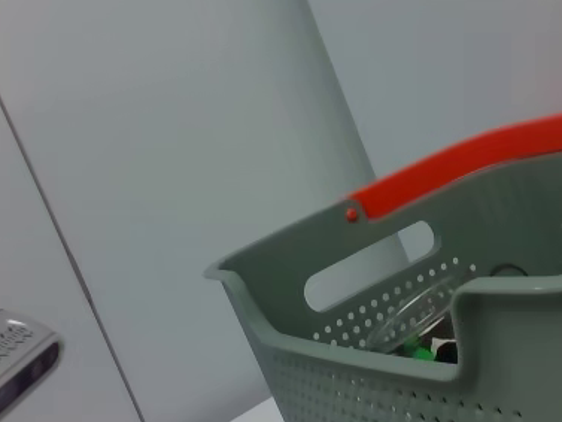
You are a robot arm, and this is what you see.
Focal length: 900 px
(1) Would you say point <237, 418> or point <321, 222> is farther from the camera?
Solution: Point <237, 418> is further away.
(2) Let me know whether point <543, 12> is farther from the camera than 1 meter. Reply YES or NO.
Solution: NO
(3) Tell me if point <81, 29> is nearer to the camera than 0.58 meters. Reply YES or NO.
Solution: NO
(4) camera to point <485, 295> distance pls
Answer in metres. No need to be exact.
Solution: 0.29 meters or so.
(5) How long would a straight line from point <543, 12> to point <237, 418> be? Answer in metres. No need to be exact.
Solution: My estimate is 0.48 meters.
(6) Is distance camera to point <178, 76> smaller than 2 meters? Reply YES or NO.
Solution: YES
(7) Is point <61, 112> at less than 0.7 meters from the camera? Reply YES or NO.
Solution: NO
